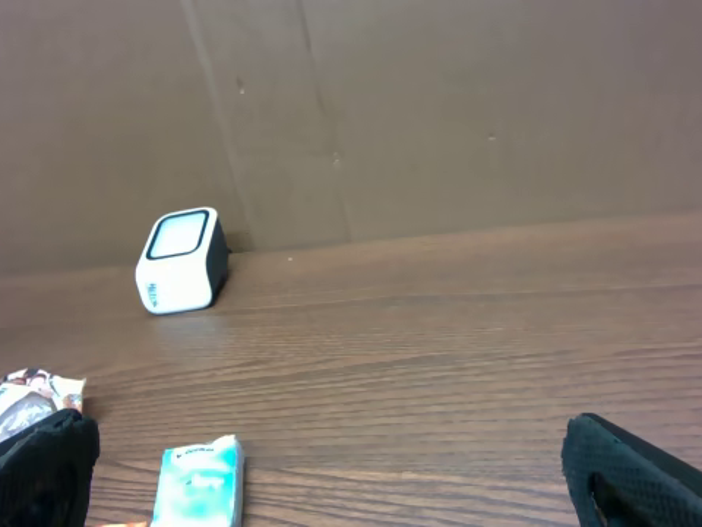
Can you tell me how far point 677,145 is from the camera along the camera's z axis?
1.689ft

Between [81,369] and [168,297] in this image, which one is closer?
[81,369]

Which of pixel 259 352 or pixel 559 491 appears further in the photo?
pixel 259 352

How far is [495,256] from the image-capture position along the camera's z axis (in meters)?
0.53

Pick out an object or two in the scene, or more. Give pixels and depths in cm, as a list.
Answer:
- plain cardboard wall (461, 104): 54.1 cm

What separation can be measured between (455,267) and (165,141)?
0.43m

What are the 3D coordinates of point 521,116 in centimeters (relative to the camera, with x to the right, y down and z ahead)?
(19.1, -16.5, 53.4)

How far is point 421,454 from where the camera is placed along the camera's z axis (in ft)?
1.02

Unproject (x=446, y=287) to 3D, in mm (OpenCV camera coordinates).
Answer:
(99, 25, 494)

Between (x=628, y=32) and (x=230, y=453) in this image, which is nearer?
(x=230, y=453)

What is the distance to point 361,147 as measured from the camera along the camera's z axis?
0.59 m

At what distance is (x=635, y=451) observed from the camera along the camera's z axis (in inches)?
2.95

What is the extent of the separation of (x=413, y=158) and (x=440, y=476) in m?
0.39

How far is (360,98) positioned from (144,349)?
1.229ft

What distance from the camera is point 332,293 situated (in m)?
0.53

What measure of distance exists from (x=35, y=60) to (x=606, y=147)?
2.413 feet

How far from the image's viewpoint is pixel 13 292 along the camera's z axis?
0.74m

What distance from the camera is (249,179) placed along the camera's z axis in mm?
646
